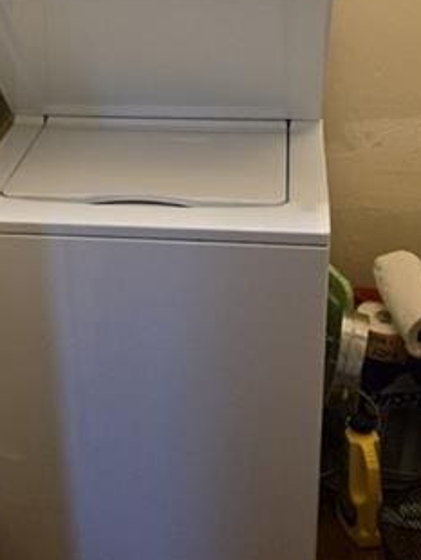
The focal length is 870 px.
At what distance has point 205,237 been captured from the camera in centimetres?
135

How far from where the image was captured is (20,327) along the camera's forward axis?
1.46 metres

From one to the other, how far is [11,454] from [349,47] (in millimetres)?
1085

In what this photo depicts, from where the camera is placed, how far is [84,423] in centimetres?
155

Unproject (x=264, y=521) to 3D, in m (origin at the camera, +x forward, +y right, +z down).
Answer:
(1.63, 0.09, 0.42)

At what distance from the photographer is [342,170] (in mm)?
2017

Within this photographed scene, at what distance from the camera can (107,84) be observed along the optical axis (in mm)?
1618

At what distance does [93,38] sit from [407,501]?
106cm

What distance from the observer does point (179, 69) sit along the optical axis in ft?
5.18

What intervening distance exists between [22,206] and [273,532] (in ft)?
2.42

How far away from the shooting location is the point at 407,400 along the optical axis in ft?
6.11

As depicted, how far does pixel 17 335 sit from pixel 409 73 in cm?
103

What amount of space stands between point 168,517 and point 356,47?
40.7 inches

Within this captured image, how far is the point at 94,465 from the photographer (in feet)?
5.23

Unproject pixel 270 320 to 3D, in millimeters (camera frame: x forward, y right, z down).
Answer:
(1411, 93, 60)

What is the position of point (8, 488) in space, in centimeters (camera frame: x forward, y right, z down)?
(165, -37, 38)

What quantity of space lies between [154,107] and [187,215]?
0.38 m

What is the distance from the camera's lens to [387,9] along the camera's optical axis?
5.95 feet
